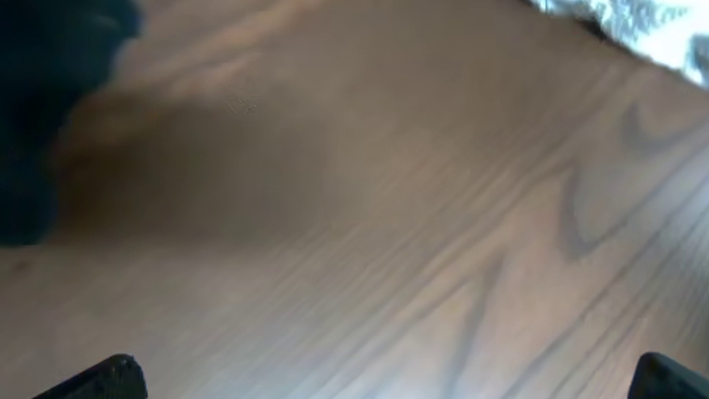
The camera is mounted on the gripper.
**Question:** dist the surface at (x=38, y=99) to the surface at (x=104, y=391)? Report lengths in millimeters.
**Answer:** 223 millimetres.

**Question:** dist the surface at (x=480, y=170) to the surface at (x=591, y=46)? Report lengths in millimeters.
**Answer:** 138 millimetres.

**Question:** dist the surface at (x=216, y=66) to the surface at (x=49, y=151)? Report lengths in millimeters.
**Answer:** 93 millimetres.

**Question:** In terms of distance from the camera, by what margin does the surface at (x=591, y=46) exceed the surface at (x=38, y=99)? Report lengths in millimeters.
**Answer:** 99 millimetres.

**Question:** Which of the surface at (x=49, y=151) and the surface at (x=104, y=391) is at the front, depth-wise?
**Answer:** The surface at (x=104, y=391).

